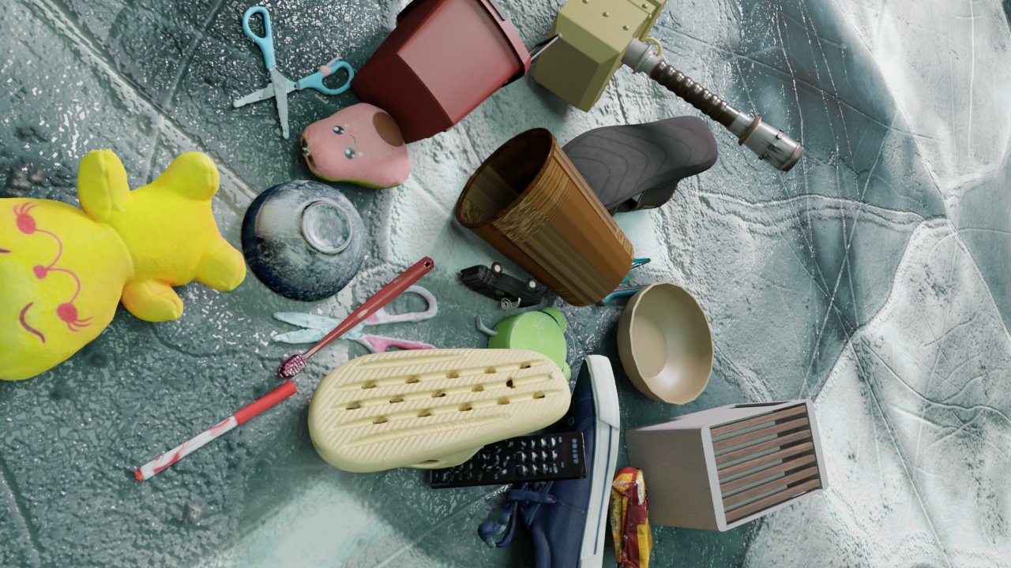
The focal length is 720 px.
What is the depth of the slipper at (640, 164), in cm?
91.8
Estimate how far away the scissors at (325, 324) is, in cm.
69.2
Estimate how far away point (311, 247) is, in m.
0.62
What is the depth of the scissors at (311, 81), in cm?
69.2
